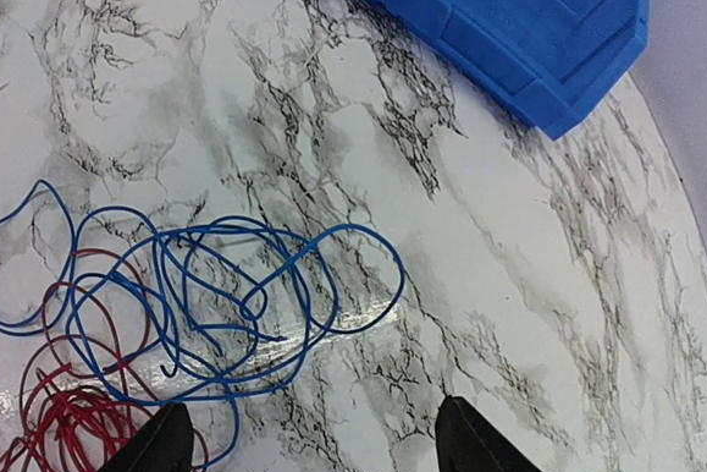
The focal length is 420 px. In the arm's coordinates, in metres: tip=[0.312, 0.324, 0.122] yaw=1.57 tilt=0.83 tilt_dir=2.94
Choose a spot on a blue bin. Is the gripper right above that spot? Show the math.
Blue bin: at (535, 5)
Spot straight below the gripper: (267, 392)
Gap right in the image ≈ 0.250 m
Gap up in the image ≈ 0.325 m
Image right, in the arm's axes = (cos(yaw), sin(yaw)) = (cos(1.57), sin(1.57)) = (0.001, 1.000)
Image up, in the arm's axes = (-sin(yaw), cos(yaw)) = (-1.000, 0.001)
Move = gap right * image right + gap up * image up = 0.250 * (0.001, 1.000) + 0.325 * (-1.000, 0.001) = (-0.325, 0.250) m
Goal = tip + move = (0.312, 0.324) + (-0.325, 0.250) = (-0.013, 0.574) m
Length of the move = sqrt((-0.325)^2 + 0.250^2) = 0.410 m
Lined up (within 0.02 m)? 0.410 >= 0.02, so no
